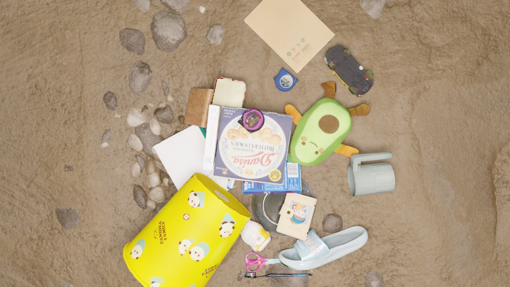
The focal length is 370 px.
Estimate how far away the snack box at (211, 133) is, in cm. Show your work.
Edge pixels: (215, 104), (207, 170)
Actual size ≈ 16.5 cm
Size in the image = √((215 − 207)² + (170 − 104)²) = 66 px
Depth = focal length × actual size / size in the image = 370 × 16.5 / 66 = 92.5 cm
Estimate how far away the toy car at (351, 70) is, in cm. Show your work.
Edge pixels: (328, 49), (369, 90)
Actual size ≈ 15.4 cm
Size in the image = √((369 − 328)² + (90 − 49)²) = 58 px
Depth = focal length × actual size / size in the image = 370 × 15.4 / 58 = 98.2 cm
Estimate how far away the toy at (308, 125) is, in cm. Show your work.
Edge pixels: (284, 111), (370, 111)
Actual size ≈ 22.4 cm
Size in the image = 370 − 284 = 86 px
Depth = focal length × actual size / size in the image = 370 × 22.4 / 86 = 96.4 cm
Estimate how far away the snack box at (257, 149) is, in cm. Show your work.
Edge pixels: (254, 109), (245, 180)
Actual size ≈ 18.4 cm
Size in the image = √((254 − 245)² + (180 − 109)²) = 72 px
Depth = focal length × actual size / size in the image = 370 × 18.4 / 72 = 94.6 cm
